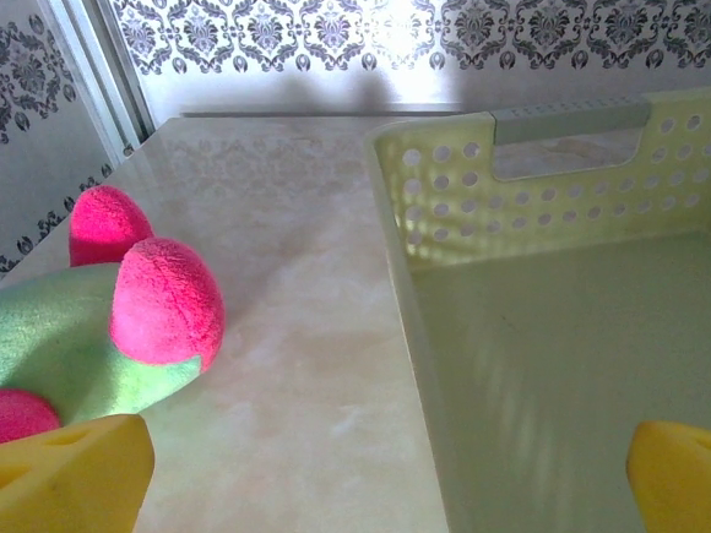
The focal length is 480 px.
[request] Suppose I mirror this picture across its horizontal axis. Would the perforated yellow-green plastic basket at (581, 305) then appear on the right or left?
[reply] Right
[request] If the plush toy at (104, 336) were pushed a little toward the left edge of the frame, would it get farther from the centre?
[reply] Yes
